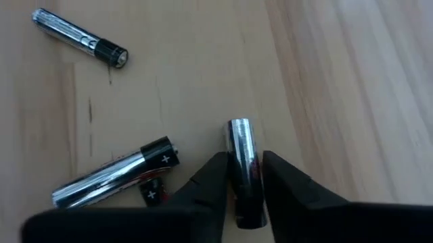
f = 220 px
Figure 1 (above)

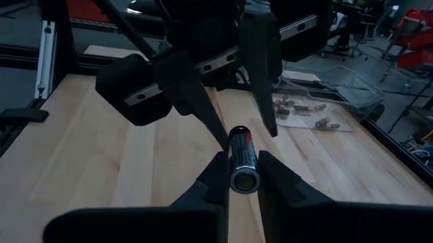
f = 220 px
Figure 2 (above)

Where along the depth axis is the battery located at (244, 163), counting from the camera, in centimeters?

The battery located at (244, 163) is at a depth of 9.2 centimetres.

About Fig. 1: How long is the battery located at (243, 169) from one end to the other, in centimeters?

Physically, the battery located at (243, 169) is about 4.4 centimetres in length.

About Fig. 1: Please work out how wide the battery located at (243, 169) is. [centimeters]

The width across the battery located at (243, 169) works out to 1.1 centimetres.

